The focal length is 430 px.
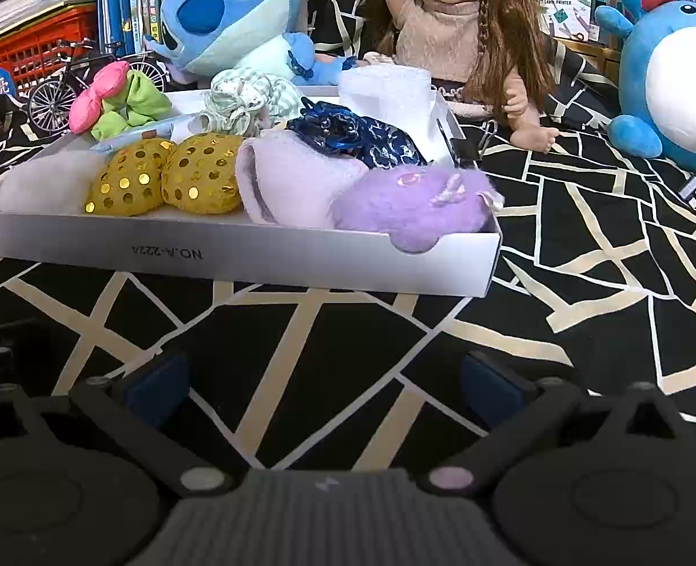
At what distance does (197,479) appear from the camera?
5.6 centimetres

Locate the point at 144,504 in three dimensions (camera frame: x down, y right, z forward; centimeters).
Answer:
(3.0, -2.7, 4.7)

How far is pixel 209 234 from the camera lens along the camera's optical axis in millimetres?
176

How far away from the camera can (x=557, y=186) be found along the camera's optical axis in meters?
0.275

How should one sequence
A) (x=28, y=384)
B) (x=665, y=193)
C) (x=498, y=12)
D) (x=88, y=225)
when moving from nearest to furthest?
(x=28, y=384) < (x=88, y=225) < (x=665, y=193) < (x=498, y=12)

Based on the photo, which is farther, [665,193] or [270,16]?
[270,16]

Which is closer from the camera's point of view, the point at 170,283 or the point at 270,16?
the point at 170,283

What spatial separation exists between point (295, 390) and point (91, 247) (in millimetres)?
131

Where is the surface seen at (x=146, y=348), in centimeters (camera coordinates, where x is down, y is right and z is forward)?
(2.8, -8.3, 16.1)

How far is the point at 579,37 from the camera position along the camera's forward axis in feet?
1.308

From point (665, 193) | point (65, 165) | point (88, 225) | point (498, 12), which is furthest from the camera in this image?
point (498, 12)

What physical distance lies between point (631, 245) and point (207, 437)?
0.253 metres

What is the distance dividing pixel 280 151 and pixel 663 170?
343 millimetres

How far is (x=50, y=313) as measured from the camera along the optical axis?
6.81 inches

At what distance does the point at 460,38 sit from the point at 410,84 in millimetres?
118

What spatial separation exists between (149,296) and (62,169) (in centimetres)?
11.4

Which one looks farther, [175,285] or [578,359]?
[175,285]

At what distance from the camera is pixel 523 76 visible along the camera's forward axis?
0.325 m

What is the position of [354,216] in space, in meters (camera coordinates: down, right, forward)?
(-0.028, 0.003, 0.175)

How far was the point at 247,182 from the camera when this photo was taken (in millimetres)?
203

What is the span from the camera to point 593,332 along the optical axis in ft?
0.560

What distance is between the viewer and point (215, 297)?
185mm

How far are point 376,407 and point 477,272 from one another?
0.075 meters
